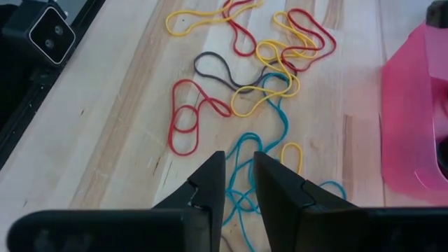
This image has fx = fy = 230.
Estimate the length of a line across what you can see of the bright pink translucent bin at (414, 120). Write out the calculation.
Real span: about 17.3 cm
Edge pixels: (414, 30), (414, 197)
Apparent span = 197 - 30 = 167 px
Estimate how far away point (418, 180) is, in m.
0.191
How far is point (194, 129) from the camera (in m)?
0.236
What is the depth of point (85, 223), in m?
0.034
